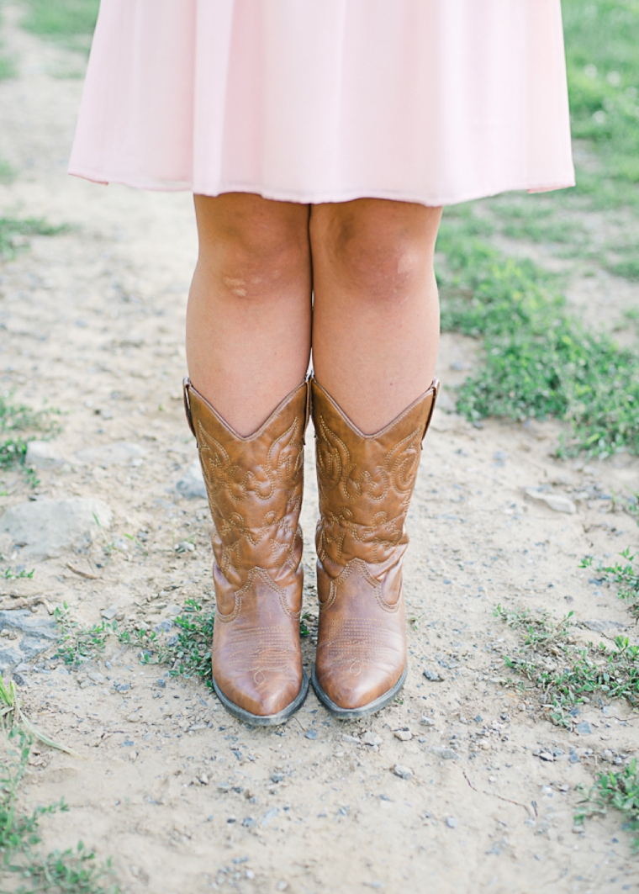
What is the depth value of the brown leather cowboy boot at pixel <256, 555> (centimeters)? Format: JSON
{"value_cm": 125.9}

